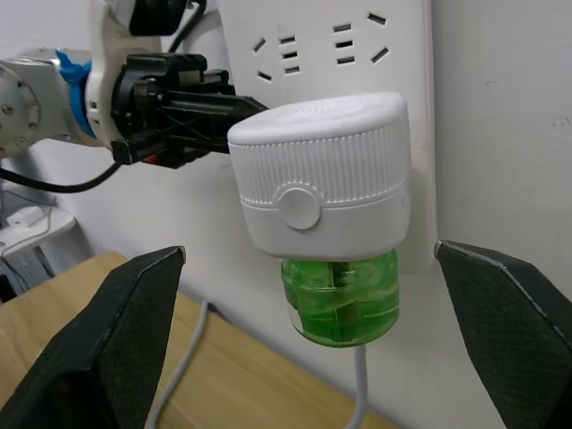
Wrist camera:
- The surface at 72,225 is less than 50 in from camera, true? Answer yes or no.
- Yes.
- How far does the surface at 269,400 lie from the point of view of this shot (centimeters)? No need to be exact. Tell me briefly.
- The surface at 269,400 has a depth from the camera of 36 cm.
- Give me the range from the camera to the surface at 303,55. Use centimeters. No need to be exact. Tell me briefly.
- The surface at 303,55 lies at roughly 17 cm from the camera.
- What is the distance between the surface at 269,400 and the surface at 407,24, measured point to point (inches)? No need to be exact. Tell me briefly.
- Going straight from the surface at 269,400 to the surface at 407,24 covers 14 in.
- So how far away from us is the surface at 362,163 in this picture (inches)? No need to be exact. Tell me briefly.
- Seen from the camera, the surface at 362,163 lies at a depth of 4 in.
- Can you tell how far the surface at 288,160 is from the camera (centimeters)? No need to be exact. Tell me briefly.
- From where the picture was taken, the surface at 288,160 is about 10 cm away.
